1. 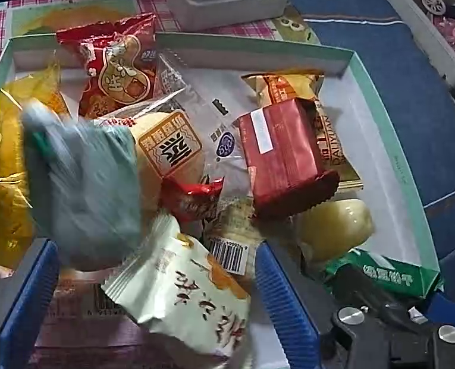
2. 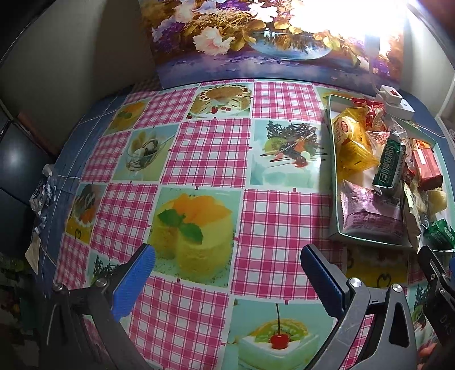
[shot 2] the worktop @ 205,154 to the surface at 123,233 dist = 0.17 m
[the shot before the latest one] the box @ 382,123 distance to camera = 0.29 m
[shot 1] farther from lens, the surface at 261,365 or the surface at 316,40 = the surface at 316,40
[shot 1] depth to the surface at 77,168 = 0.14 m
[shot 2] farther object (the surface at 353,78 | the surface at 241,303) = the surface at 353,78
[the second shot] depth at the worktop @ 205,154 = 0.25 m
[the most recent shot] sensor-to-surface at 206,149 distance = 0.25 m
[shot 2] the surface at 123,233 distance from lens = 0.22 m
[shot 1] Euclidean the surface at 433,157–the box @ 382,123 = 0.09 m
